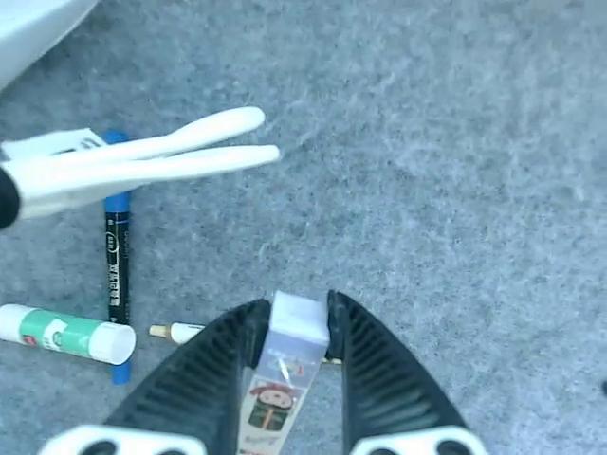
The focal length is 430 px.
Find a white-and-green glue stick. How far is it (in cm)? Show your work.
Pixel: (98, 340)
Edge pixels: (62, 352), (69, 316)
Size in the image = √((69 − 62)² + (352 − 316)²) = 37 px
Actual size ≈ 1.9 cm
Distance from the camera = focal length × actual size ÷ size in the image = 430 × 1.9 ÷ 37 = 22.1 cm
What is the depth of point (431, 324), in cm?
21.9
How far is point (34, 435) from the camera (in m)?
0.271
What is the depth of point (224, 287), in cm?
23.1
